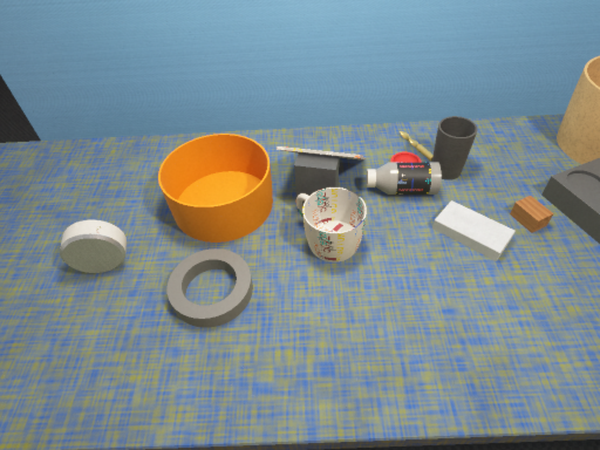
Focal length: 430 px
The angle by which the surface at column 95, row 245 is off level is 90 degrees.
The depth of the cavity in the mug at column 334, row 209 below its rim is 0.07 m.
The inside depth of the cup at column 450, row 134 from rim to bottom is 0.09 m.
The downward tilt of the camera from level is 48 degrees.
